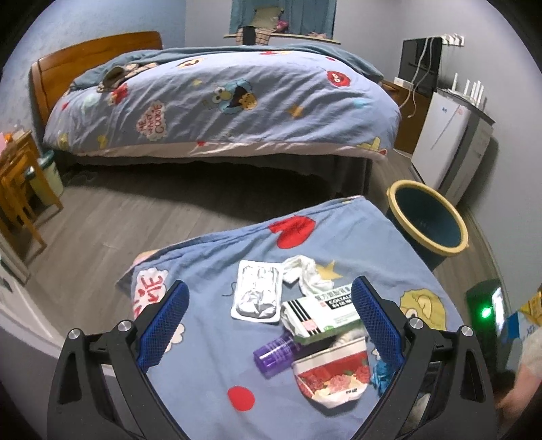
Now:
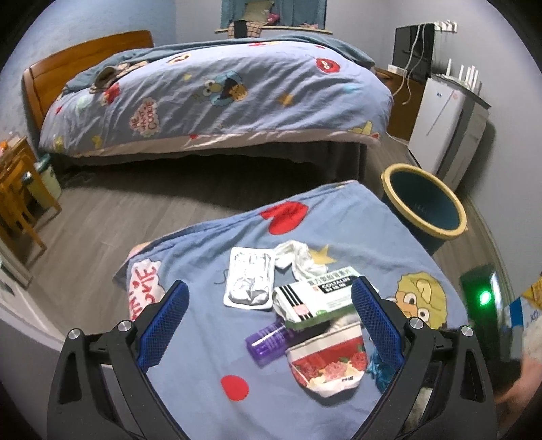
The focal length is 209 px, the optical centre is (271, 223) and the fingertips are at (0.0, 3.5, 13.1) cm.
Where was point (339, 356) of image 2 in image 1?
[344, 369]
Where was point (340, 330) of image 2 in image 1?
[345, 344]
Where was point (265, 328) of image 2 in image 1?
[272, 341]
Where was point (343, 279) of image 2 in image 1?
[349, 295]
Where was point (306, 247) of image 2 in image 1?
[313, 262]
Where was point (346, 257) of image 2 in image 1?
[352, 272]
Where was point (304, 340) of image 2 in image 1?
[310, 353]
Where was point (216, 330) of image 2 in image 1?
[224, 342]
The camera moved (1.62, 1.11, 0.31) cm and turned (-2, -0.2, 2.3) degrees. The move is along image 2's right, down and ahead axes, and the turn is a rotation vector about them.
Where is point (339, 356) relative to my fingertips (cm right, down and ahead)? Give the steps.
Same point in image 1: (344, 369)
Lens distortion: too large to triangulate
Depth: about 19.4 cm
Right of the camera: about 7.8 cm
Down from the camera: about 15.1 cm
Offset = (right, down, depth) - fingertips = (7.8, 15.1, 19.4) - (0.0, 3.5, 13.1) = (7.8, 11.6, 6.3) cm
Between the fingers? no
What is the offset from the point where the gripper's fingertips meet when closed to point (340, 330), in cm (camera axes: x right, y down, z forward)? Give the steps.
Same point in image 1: (345, 344)
Lens distortion: too large to triangulate
Depth: about 20.7 cm
Right of the camera: about 7.9 cm
Down from the camera: about 12.2 cm
Offset = (right, down, depth) - fingertips = (7.9, 12.2, 20.7) - (0.0, 3.5, 13.1) = (7.9, 8.7, 7.6) cm
Between the fingers? no
